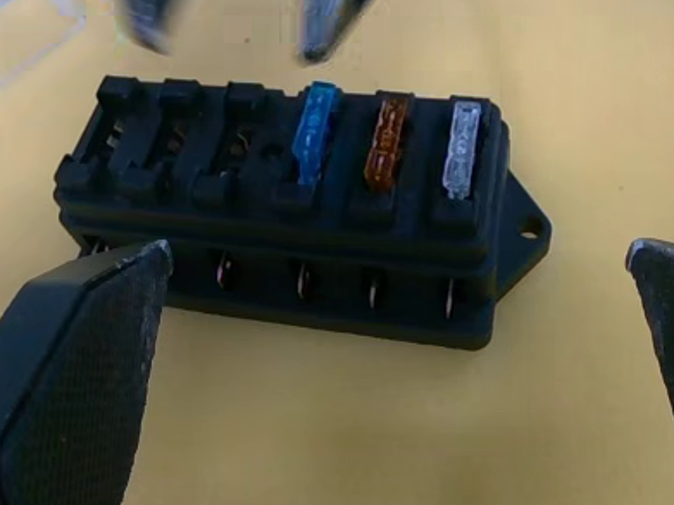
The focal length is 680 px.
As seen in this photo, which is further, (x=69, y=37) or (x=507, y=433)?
(x=69, y=37)

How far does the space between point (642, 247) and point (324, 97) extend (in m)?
0.067

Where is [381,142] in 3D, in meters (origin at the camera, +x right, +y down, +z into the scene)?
(0.008, -0.021, 0.127)

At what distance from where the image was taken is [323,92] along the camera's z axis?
134 millimetres

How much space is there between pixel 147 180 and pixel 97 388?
6.3cm

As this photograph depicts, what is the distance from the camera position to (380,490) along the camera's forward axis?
0.420ft

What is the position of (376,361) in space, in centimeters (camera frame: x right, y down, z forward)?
(0.8, 2.2, 14.1)

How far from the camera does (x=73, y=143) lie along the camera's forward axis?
0.589 feet

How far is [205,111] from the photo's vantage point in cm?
14.1

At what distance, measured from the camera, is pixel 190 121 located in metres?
0.141

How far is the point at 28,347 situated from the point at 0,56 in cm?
16.5

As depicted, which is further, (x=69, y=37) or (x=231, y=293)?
(x=69, y=37)

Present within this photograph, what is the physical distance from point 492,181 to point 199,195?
5.5 centimetres

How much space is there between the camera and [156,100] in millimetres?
143

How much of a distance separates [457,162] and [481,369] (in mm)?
43

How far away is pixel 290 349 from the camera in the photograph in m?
0.144

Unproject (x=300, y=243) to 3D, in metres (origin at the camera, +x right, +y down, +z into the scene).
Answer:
(-0.007, -0.002, 0.129)

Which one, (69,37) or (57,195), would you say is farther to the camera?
(69,37)

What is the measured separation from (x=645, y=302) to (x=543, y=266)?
4.7 centimetres

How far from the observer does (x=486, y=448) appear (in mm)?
129

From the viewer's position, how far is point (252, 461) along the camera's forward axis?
0.133 m
